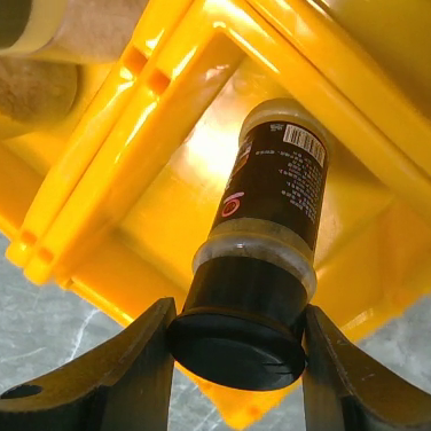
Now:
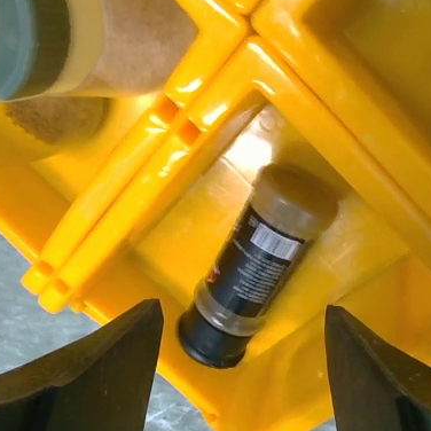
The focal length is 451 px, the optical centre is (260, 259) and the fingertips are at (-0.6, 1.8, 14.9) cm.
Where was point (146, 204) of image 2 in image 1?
[123, 160]
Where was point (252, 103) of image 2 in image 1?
[222, 61]
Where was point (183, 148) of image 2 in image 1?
[155, 99]
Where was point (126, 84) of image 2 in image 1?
[97, 50]
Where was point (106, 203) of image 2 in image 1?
[83, 163]
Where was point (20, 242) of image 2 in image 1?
[2, 222]
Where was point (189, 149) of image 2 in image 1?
[161, 99]
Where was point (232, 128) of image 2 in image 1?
[205, 88]
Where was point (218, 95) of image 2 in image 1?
[184, 41]
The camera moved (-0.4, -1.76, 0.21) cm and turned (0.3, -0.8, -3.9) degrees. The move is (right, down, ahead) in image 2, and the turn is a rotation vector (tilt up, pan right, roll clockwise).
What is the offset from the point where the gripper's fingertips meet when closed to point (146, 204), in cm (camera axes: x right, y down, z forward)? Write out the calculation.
Same point in image 1: (123, 160)
Lens distortion: small
Corrected for the turn = (123, 160) rotated by (-0.3, 0.8, 3.9) degrees = (137, 154)
Shift in y = 154 - 204 = -50 px
Pixels from centre = 154 - 259 = -105 px
Depth = (focal length * move down - pixels from centre * move ahead) / shift = (451 * (-1.76) - (-105) * 0.21) / (-50) = (-793.76 - (-22.05)) / (-50) = -771.71 / (-50) = 15.4 cm
Right of the camera = (x - centre x) * depth / focal length = (146 - 260) * 15.4 / 451 = -3.9 cm
Down from the camera = (y - centre y) * depth / focal length = (204 - 259) * 15.4 / 451 = -1.9 cm
Offset = (right, down, depth) - fingertips = (-3.9, -1.9, 15.4) - (-0.6, 1.8, 14.9) = (-3.3, -3.7, 0.5) cm
Is that point where the fingertips would close? no
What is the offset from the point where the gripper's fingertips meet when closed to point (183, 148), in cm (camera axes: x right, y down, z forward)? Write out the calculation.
Same point in image 1: (155, 99)
Lens distortion: small
Corrected for the turn = (155, 99) rotated by (-0.3, 0.8, 3.9) degrees = (173, 96)
Shift in y = 96 - 148 = -52 px
Pixels from centre = 96 - 259 = -163 px
Depth = (focal length * move down - pixels from centre * move ahead) / shift = (451 * (-1.76) - (-163) * 0.21) / (-52) = (-793.76 - (-34.23)) / (-52) = -759.53 / (-52) = 14.6 cm
Right of the camera = (x - centre x) * depth / focal length = (183 - 260) * 14.6 / 451 = -2.5 cm
Down from the camera = (y - centre y) * depth / focal length = (148 - 259) * 14.6 / 451 = -3.6 cm
Offset = (right, down, depth) - fingertips = (-2.5, -3.6, 14.6) - (-0.6, 1.8, 14.9) = (-1.9, -5.4, -0.3) cm
Is that point where the fingertips would close? no
